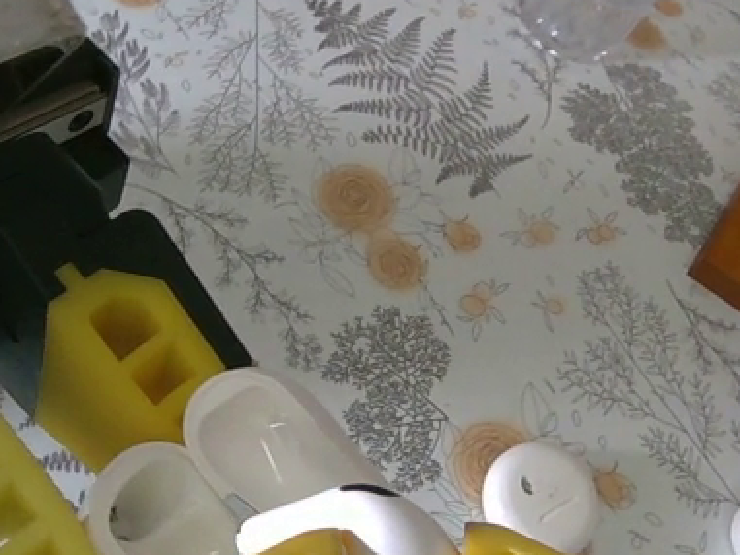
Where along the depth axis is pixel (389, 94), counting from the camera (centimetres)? 42.1
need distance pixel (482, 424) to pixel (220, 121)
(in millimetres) 200
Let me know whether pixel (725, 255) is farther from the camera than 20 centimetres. Yes
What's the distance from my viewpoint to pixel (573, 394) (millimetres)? 355
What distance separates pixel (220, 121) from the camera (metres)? 0.391
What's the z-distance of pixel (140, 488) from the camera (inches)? 4.9
